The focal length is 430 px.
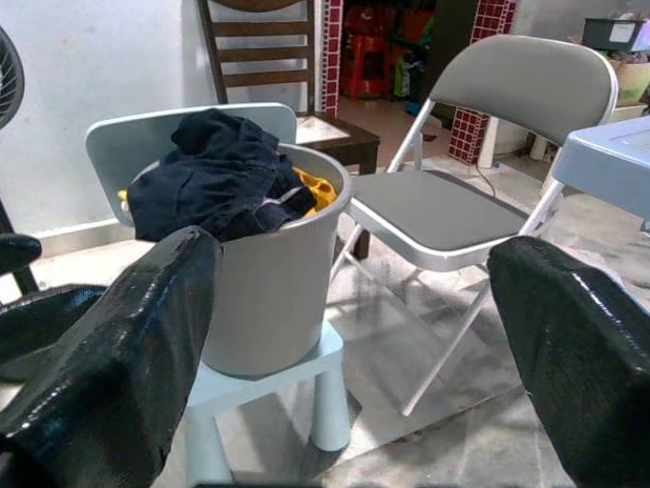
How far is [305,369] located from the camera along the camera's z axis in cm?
76.1

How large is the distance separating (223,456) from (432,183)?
0.781 meters

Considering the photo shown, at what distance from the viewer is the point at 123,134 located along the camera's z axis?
702 mm

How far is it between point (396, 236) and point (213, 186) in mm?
431

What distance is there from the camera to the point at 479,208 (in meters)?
0.986

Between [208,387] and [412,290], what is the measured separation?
0.824 metres

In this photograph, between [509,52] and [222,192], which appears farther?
[509,52]

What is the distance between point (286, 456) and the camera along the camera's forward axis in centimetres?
90.6

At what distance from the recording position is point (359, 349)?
115.8 centimetres

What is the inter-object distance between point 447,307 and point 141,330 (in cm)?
132.6

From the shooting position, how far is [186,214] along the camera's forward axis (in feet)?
1.603

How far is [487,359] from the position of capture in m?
1.147

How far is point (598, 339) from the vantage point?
0.066 metres

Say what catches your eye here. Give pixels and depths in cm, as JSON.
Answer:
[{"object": "grey folding chair", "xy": [459, 204], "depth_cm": 99.0}]

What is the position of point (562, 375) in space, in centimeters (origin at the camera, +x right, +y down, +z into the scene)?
(4.2, 2.3, 7.5)

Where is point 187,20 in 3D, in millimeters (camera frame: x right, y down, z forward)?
(-435, -705, 1329)

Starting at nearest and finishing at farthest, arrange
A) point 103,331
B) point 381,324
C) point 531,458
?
point 103,331, point 531,458, point 381,324

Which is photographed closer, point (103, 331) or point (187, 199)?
point (103, 331)
